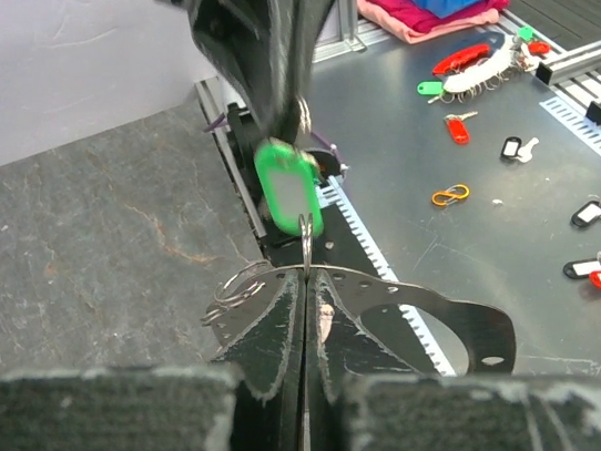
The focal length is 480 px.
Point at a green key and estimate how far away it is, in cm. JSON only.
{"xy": [287, 187], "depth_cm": 17.6}
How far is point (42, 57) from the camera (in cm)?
72.4
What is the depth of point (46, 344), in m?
0.56
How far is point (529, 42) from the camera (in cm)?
81.4
